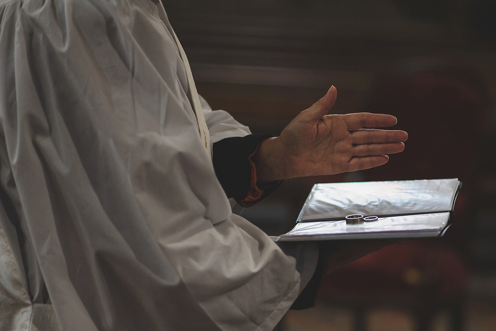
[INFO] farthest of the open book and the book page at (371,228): The open book.
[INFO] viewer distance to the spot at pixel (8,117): 82.1 centimeters.
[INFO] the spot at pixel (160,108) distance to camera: 83.5 centimeters.
